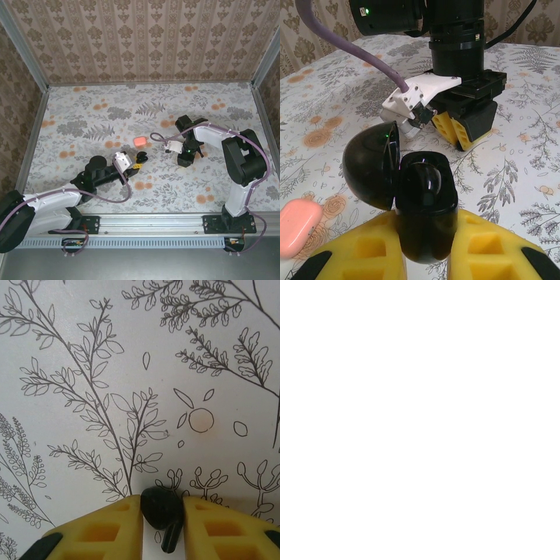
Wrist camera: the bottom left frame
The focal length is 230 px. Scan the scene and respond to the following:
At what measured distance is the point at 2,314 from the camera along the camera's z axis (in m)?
0.083

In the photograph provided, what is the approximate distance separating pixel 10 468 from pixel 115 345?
7.5 cm

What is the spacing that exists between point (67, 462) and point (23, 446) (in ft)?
0.067

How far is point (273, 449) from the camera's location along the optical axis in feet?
0.248

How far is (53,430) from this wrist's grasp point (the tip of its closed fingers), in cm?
5.4

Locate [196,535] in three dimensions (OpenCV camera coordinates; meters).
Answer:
(0.015, 0.032, 0.061)

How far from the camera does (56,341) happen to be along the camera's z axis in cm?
8.2

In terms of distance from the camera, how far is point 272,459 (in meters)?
0.077

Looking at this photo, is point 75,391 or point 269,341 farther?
point 75,391

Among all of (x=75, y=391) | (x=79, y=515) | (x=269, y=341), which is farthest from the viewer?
(x=79, y=515)

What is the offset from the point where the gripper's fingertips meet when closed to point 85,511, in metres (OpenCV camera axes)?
(-0.034, 0.006, 0.013)

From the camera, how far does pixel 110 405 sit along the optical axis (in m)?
0.085

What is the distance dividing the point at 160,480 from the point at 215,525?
0.090ft

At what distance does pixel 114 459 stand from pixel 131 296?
0.193 feet

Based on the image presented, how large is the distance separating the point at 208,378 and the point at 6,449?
0.090 metres

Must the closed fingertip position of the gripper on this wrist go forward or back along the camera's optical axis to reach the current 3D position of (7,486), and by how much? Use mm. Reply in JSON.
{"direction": "forward", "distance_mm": 19}

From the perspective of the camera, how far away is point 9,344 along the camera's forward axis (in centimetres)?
8.7

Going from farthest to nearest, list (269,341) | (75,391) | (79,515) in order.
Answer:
(79,515) > (75,391) > (269,341)

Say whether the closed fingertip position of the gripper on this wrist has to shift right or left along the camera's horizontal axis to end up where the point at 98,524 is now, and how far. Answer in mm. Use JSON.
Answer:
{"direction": "left", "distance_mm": 22}

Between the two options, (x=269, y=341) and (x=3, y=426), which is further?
(x=3, y=426)

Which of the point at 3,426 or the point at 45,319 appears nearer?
the point at 45,319

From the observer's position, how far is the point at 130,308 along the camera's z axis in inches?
2.83

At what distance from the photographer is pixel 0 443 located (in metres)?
0.104

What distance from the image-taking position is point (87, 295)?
0.242 ft

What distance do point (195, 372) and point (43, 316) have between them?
0.055 metres

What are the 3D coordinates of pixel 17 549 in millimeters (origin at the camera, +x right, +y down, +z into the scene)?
(-65, 69, 127)

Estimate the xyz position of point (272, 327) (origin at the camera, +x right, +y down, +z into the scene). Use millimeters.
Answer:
(39, -27, 64)
